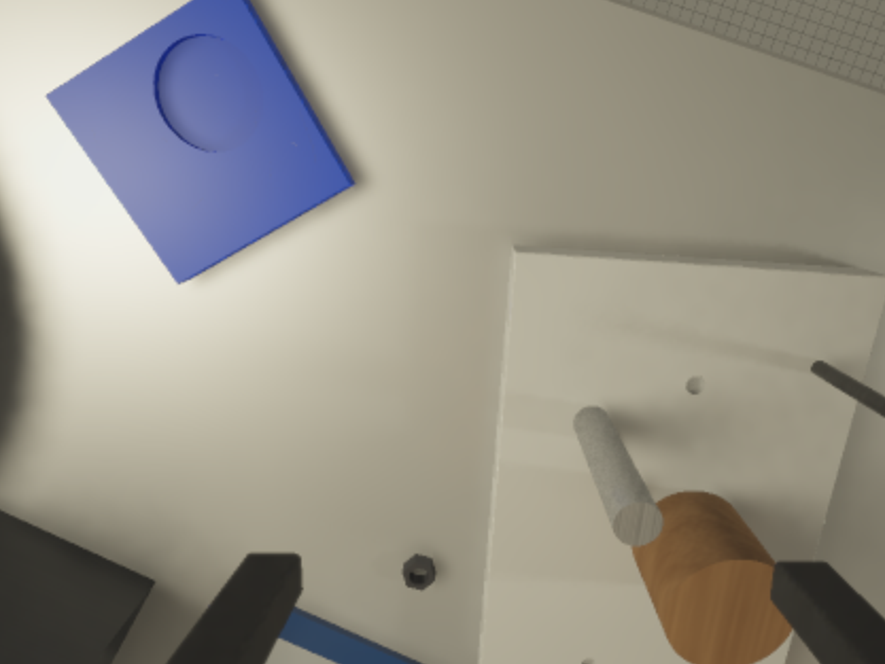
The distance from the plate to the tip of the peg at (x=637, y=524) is 7 centimeters.
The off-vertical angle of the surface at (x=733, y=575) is 90°.
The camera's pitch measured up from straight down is 15°.
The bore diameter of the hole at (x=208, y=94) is 4 centimeters.
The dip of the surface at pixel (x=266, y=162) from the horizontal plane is 0°.
